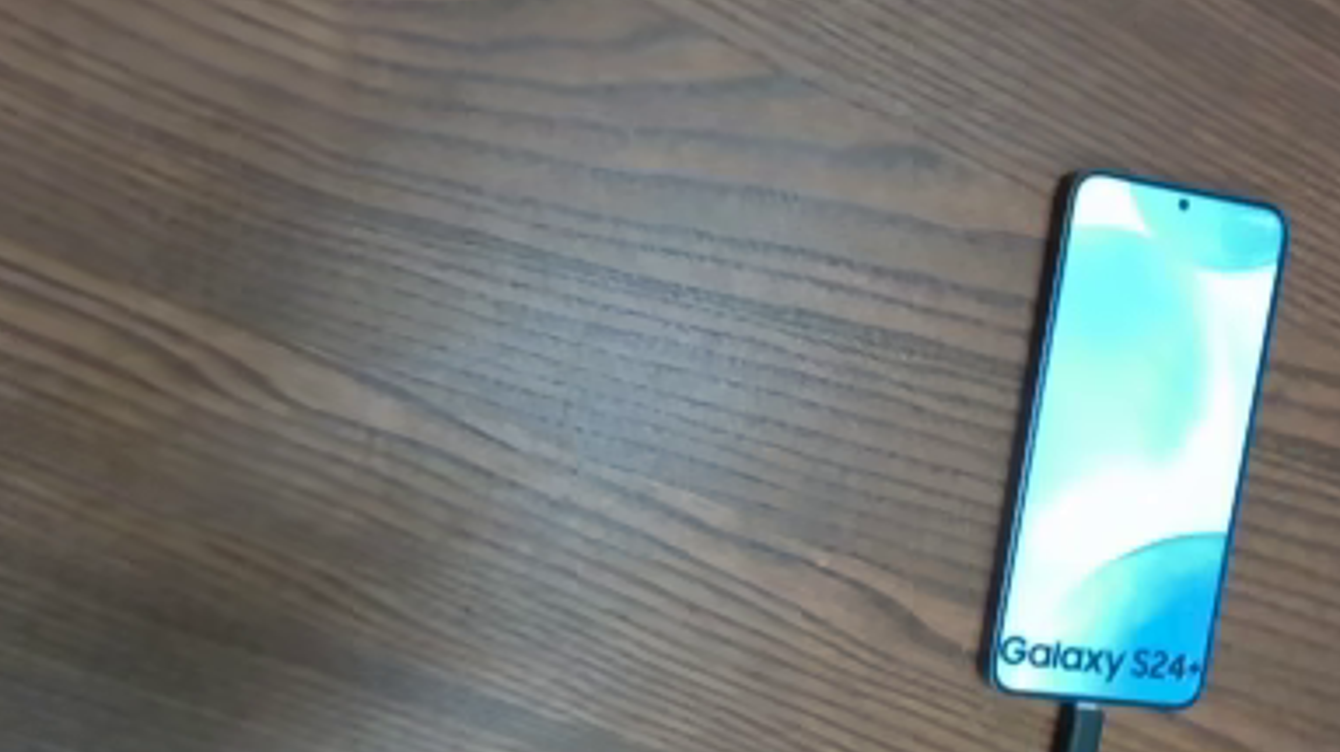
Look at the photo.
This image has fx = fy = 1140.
So how far away from us is the phone in this picture (centimetres)?
Answer:
33.7cm
What is the longest dimension of the phone (centimetres)?
Answer:
15.6cm
